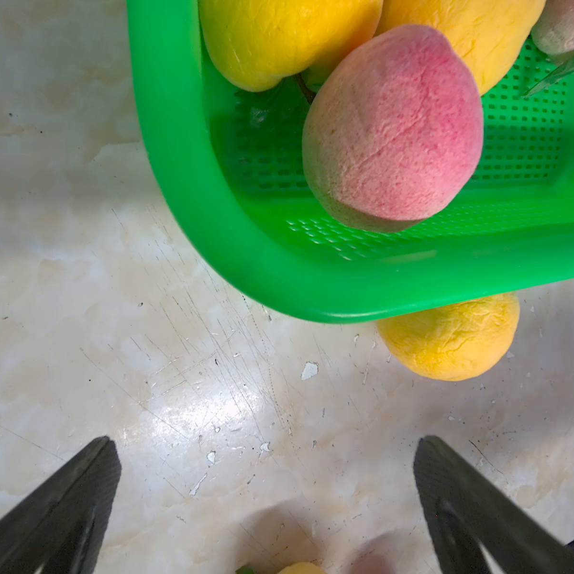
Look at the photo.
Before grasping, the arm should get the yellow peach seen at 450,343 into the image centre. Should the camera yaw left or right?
Right.
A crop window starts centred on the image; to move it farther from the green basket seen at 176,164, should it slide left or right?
Right.
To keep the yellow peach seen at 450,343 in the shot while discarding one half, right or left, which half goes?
Left.
